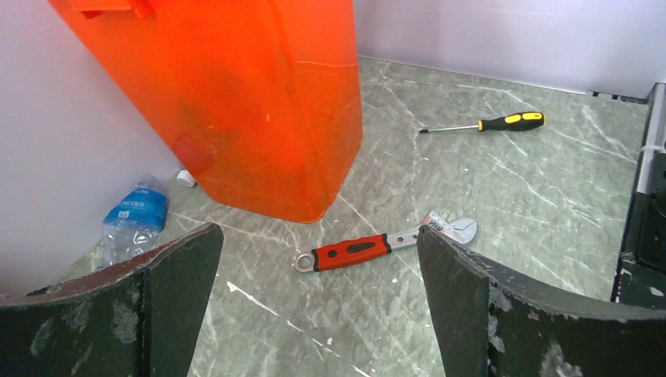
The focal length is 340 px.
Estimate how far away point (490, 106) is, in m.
0.630
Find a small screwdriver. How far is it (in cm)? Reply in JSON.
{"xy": [521, 121], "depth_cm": 55.7}
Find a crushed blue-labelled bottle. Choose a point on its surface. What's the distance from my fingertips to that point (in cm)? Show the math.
Where the fingertips would meet: pixel (318, 230), depth ≈ 14.9 cm
Crushed blue-labelled bottle: pixel (133, 221), depth ≈ 55.4 cm
Ahead = object depth - fingertip depth = 55.4 - 14.9 = 40.5 cm
Right of the fingertips ≈ -32.1 cm
Down from the fingertips ≈ 3.4 cm
Total distance = √(ahead² + right² + down²) = √(40.5² + (-32.1)² + 3.4²) = 51.8 cm
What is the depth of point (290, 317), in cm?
43.8
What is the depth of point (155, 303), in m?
0.093
